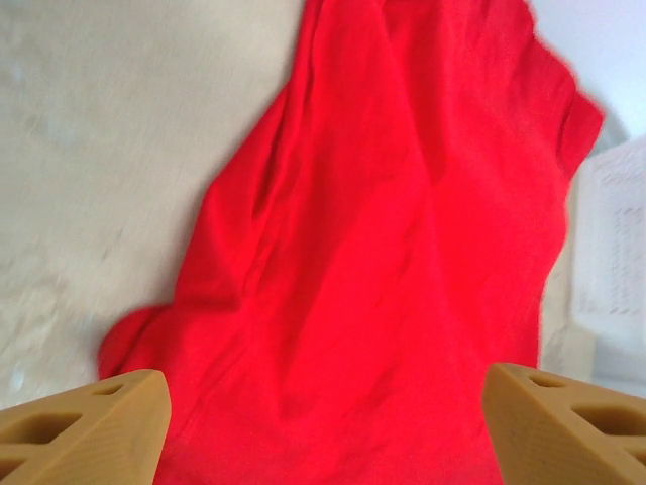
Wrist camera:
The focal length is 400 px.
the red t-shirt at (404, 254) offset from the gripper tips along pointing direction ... 17.7 cm.
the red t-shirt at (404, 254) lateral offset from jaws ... 5.8 cm right.
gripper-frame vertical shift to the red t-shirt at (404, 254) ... 5.9 cm down.
